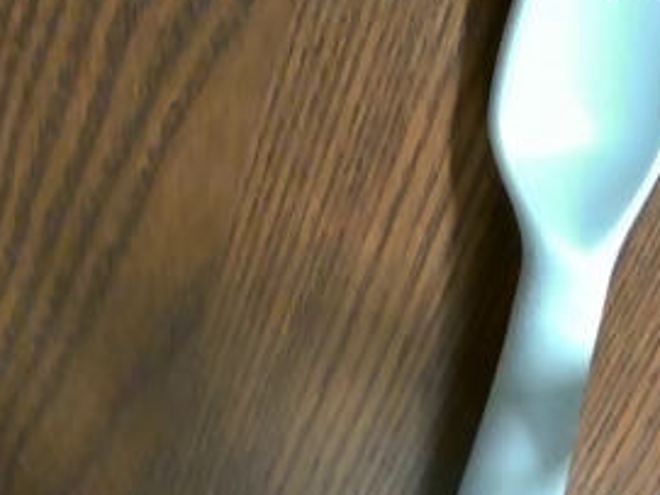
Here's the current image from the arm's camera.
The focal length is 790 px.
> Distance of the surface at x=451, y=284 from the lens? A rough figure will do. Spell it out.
Twelve centimetres.
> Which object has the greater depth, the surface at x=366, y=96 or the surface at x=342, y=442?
The surface at x=342, y=442.
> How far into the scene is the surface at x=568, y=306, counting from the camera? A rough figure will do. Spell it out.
Eleven centimetres.
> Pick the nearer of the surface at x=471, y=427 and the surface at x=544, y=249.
The surface at x=544, y=249.
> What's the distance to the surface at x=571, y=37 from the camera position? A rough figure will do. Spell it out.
Ten centimetres.
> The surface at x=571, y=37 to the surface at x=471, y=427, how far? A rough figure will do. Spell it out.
Six centimetres.
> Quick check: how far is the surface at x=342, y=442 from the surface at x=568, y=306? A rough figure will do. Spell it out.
Four centimetres.
